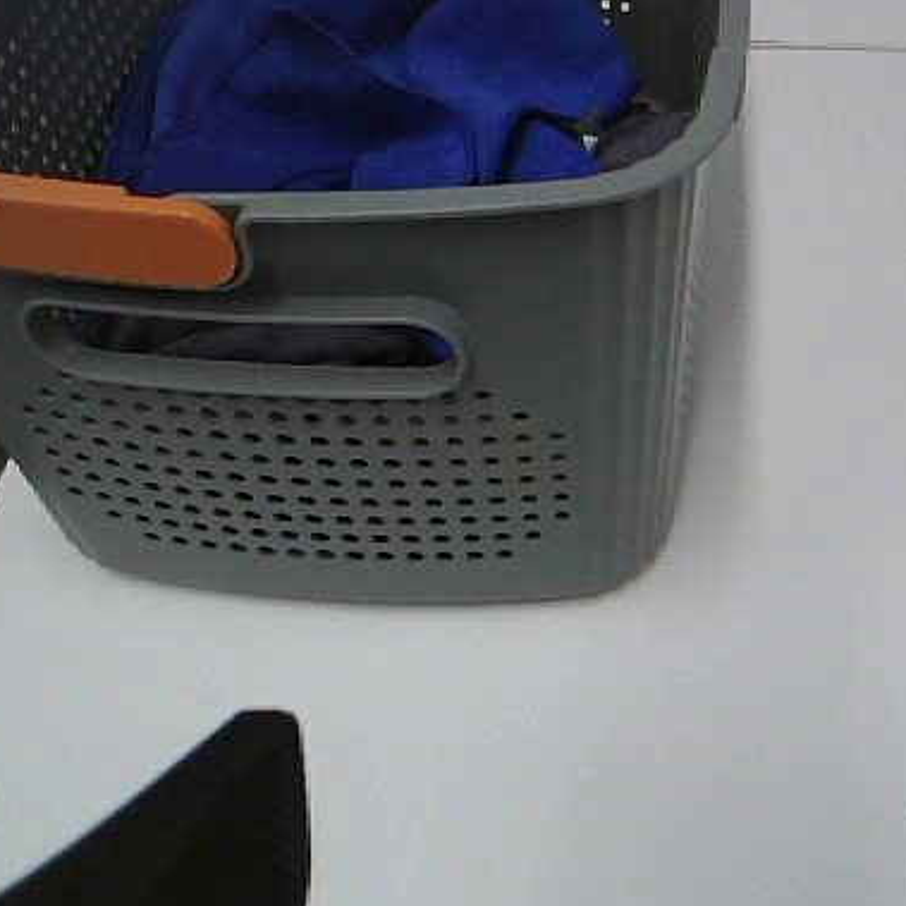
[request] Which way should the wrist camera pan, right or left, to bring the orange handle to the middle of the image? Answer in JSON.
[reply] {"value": "left"}
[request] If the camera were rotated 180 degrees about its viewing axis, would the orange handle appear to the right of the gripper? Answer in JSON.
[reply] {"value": "yes"}
